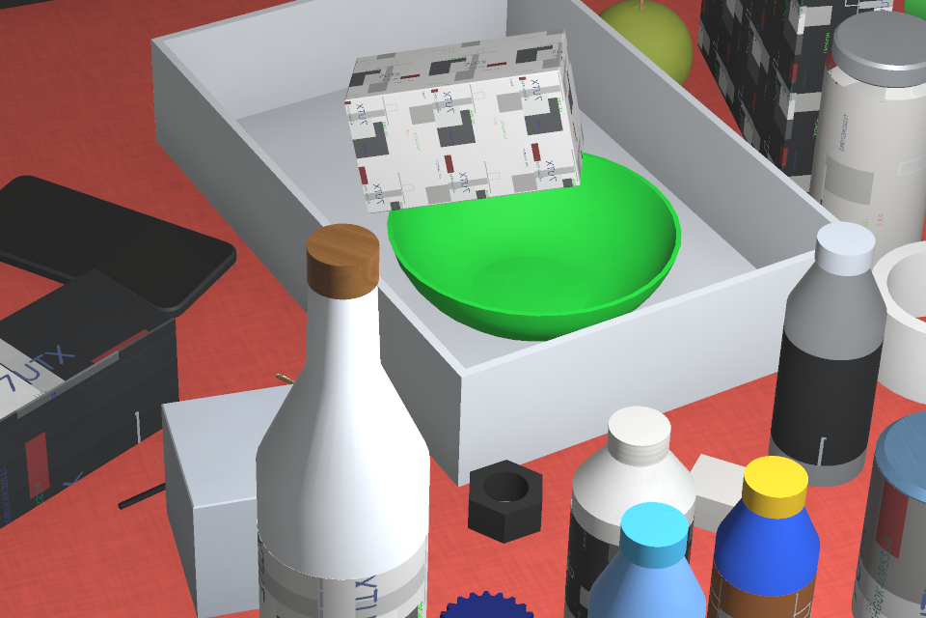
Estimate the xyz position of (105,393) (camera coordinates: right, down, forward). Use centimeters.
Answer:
(-18.9, 4.5, 143.1)

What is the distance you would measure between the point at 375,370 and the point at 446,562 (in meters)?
0.28

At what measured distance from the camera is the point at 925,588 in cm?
131.9

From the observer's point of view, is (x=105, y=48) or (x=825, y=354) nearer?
(x=825, y=354)

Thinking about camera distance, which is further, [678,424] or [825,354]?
[678,424]

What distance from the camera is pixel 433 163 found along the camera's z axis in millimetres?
1538

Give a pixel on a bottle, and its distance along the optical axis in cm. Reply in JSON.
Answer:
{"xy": [342, 460], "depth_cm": 114.3}

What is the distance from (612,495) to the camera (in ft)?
4.26

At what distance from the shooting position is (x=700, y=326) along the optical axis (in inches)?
58.36

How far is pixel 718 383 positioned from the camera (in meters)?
1.52

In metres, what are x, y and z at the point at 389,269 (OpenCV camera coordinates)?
(-0.044, -0.023, 1.602)

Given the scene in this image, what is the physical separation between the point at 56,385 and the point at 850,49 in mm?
489

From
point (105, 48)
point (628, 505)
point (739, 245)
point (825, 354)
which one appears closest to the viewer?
point (628, 505)

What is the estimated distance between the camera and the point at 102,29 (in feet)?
5.96

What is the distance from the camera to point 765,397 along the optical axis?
4.985 feet

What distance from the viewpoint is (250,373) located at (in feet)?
5.00

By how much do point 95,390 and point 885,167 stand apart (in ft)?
1.56

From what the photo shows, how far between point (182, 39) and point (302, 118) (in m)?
0.10

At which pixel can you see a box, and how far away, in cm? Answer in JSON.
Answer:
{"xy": [465, 122], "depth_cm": 152.5}
